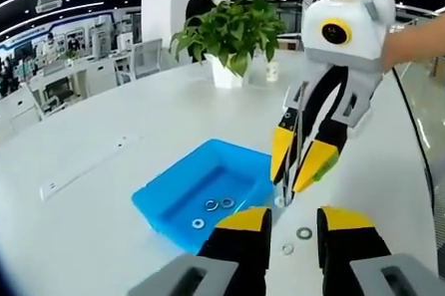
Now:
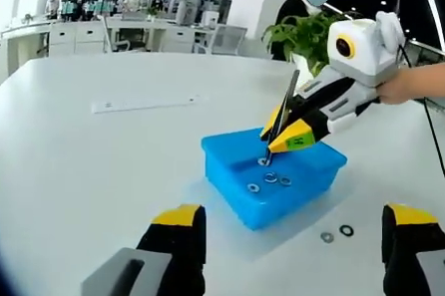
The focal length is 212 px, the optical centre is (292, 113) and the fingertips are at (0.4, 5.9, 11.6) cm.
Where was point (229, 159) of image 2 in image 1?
[168, 202]
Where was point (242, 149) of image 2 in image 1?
[180, 185]
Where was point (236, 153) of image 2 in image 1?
[175, 192]
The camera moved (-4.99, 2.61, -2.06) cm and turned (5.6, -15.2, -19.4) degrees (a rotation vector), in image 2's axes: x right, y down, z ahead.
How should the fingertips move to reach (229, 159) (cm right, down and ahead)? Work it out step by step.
Same point in image 1: (168, 202)
Lens distortion: too large to triangulate
Depth ≈ 28.2 cm
Right of the camera ≈ -8.8 cm
Down from the camera ≈ 6.5 cm
Offset = (right, down, depth) - fingertips = (-8.8, 6.5, 28.2) - (0.4, 5.9, 11.6) = (-9.2, 0.6, 16.6) cm
Is that point where the fingertips would close? no
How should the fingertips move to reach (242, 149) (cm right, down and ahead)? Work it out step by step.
Same point in image 1: (180, 185)
Lens distortion: too large to triangulate
Depth ≈ 29.6 cm
Right of the camera ≈ -7.2 cm
Down from the camera ≈ 5.2 cm
Offset = (right, down, depth) - fingertips = (-7.2, 5.2, 29.6) - (0.4, 5.9, 11.6) = (-7.6, -0.7, 18.0) cm
Is that point where the fingertips would close? no
